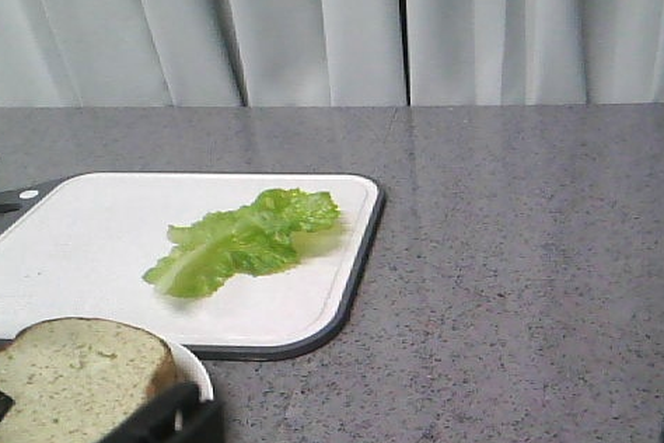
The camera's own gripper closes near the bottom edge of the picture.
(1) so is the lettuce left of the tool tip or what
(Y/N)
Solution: Y
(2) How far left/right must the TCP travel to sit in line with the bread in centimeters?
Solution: left 19 cm
